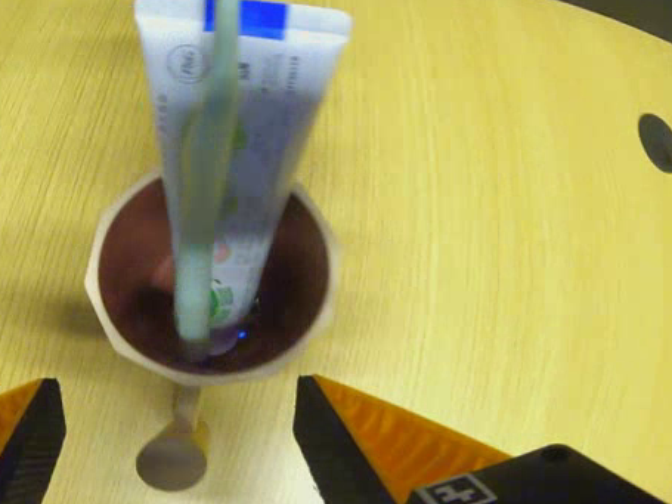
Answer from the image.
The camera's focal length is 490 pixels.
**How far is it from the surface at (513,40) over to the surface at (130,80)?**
28 centimeters

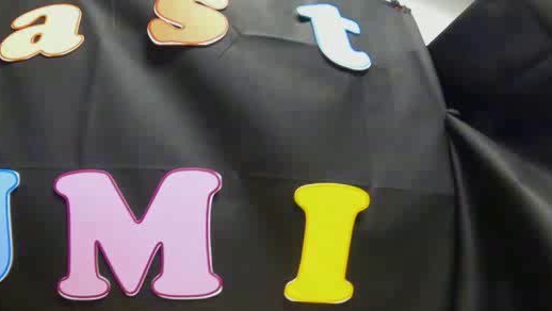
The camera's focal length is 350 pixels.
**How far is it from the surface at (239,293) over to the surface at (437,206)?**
58 centimeters

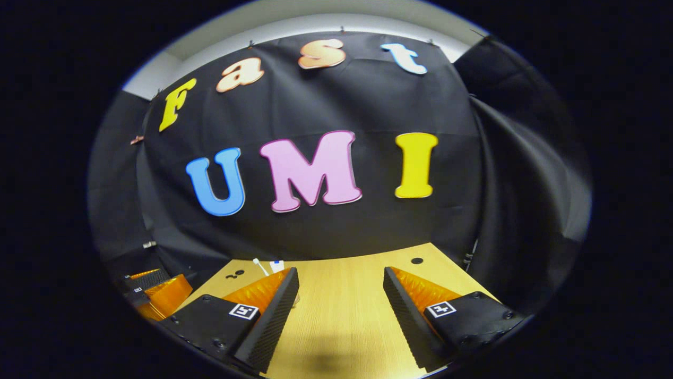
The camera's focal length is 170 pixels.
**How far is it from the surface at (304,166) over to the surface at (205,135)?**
50 centimeters

